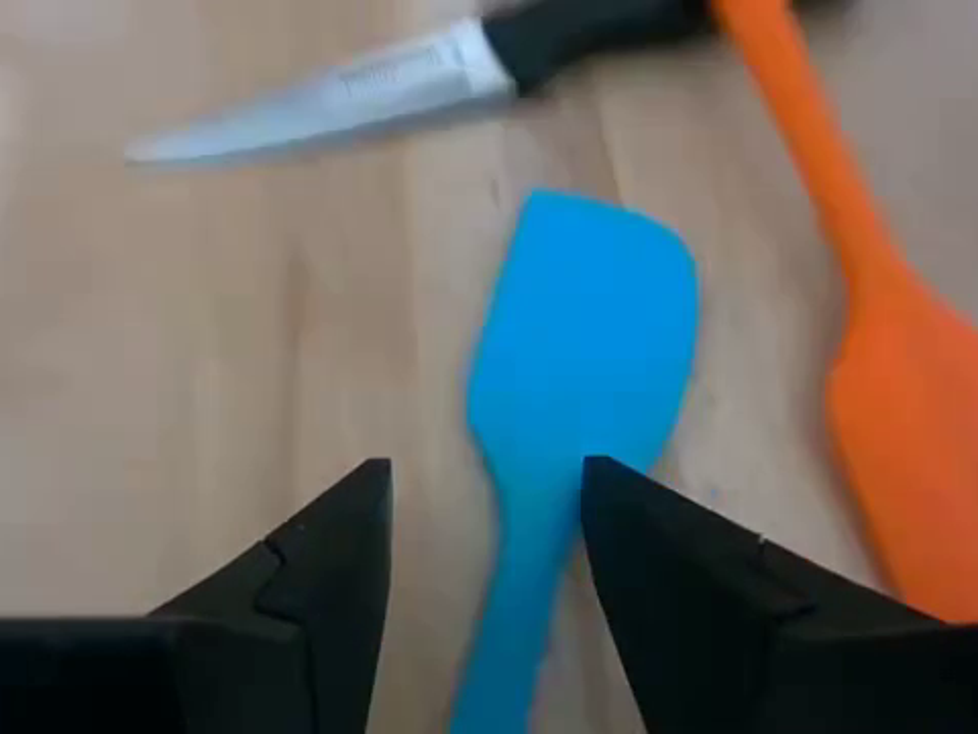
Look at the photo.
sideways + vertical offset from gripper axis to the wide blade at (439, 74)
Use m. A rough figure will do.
left by 0.01, up by 0.07
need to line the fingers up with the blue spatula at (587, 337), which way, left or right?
right
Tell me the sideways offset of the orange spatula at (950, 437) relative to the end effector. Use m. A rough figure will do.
right by 0.07
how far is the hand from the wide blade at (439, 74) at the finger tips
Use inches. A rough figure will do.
3
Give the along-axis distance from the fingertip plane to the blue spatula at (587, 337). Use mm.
14
